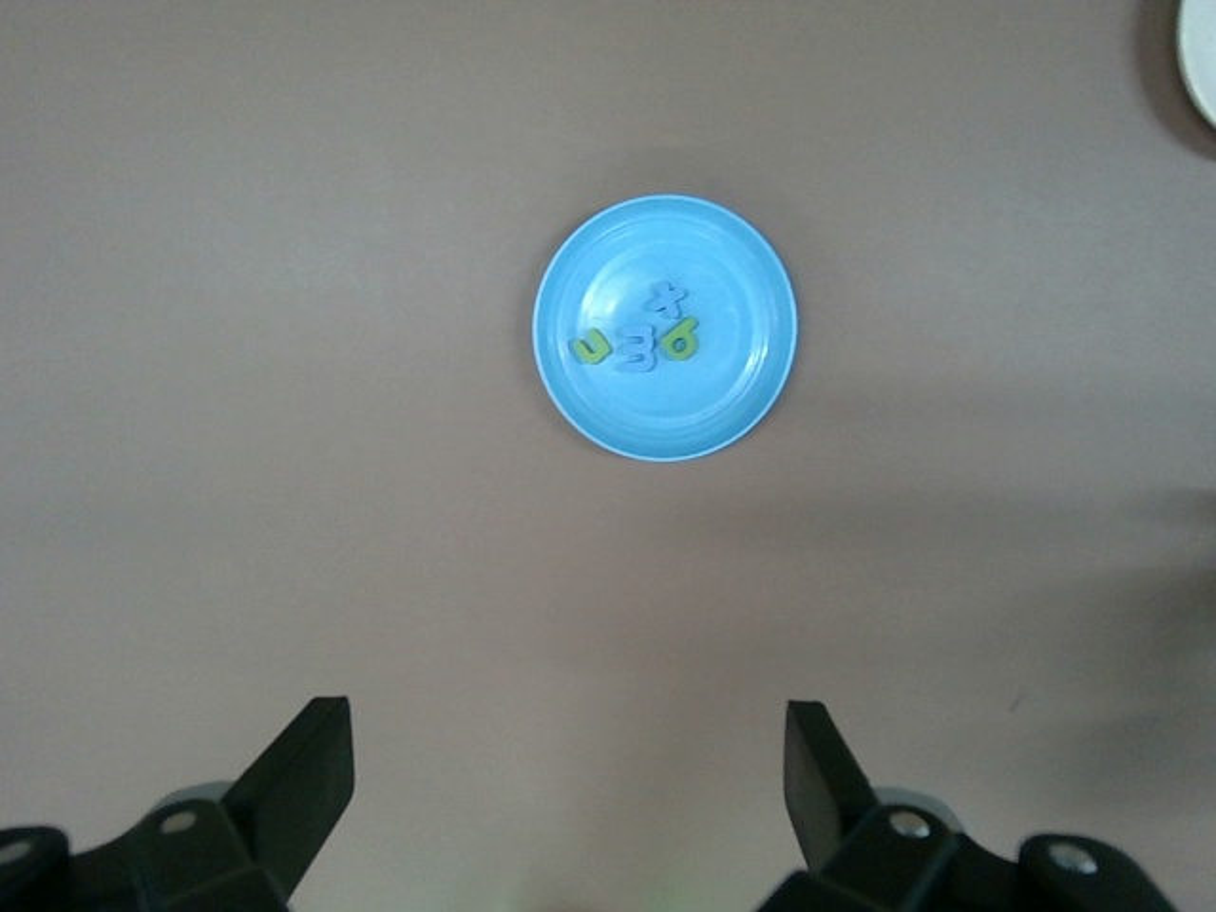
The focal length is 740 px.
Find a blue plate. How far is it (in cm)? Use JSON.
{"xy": [741, 266], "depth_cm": 56.1}
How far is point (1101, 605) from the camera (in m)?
0.624
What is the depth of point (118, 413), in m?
0.604
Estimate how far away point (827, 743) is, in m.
0.130
